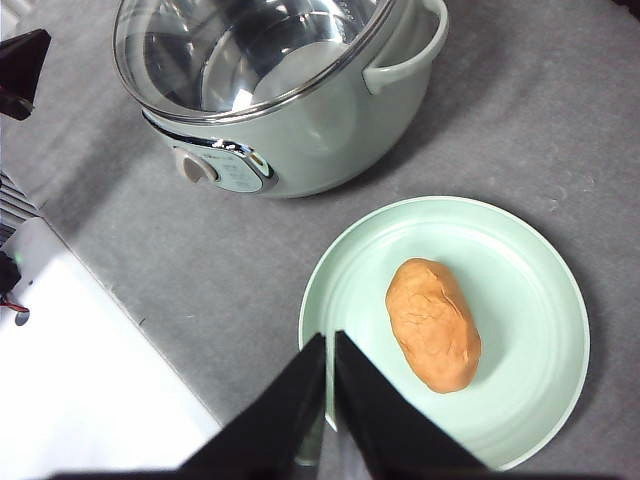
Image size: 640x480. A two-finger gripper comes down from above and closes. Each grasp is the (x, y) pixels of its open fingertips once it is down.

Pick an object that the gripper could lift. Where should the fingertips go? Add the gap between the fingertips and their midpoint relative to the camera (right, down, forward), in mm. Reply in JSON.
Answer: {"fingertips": [[383, 342], [485, 307]], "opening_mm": 76, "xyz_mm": [75, 63, 325]}

